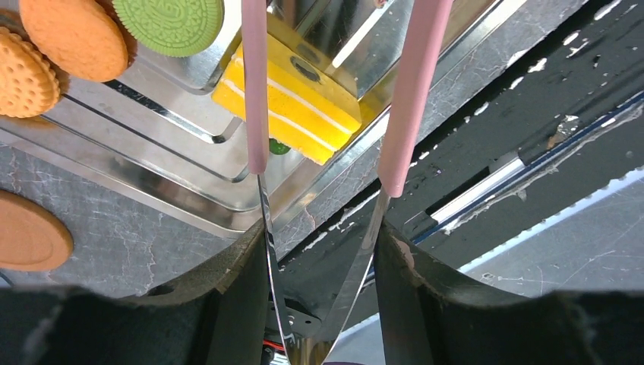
Would you say the round wooden coaster @ x=36, y=245 is left or right of the gripper?

left

what's the side-to-side gap from the fingers to the yellow wedge cake
(Unit: cm)

0.4 left

Left or right: where is the orange biscuit @ x=72, y=30 relative to the jaws?

left

gripper pushed 20 cm where it points... still short of the orange biscuit @ x=72, y=30? Write 1 for yes and 0 for no.

0

The round wooden coaster @ x=36, y=245 is how far from the camera in cm? Number only.

24.5

